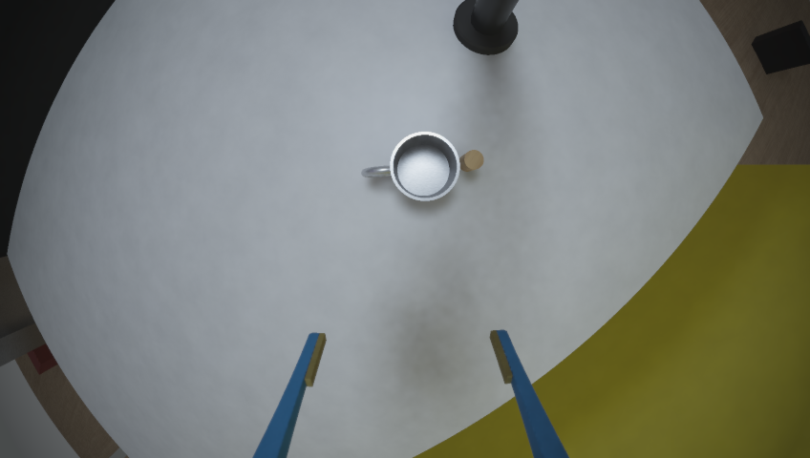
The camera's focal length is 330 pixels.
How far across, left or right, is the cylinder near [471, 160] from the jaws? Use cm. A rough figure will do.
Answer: 7 cm to the right or so.
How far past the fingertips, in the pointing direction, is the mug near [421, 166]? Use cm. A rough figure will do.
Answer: 32 cm more.
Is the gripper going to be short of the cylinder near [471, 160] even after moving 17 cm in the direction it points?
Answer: Yes
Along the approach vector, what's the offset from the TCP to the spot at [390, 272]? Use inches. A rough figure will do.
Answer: It's 11 in.
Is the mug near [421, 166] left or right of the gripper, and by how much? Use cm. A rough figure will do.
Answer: It comes to 2 cm to the right.
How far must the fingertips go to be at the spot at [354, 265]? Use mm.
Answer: Estimated at 324 mm.
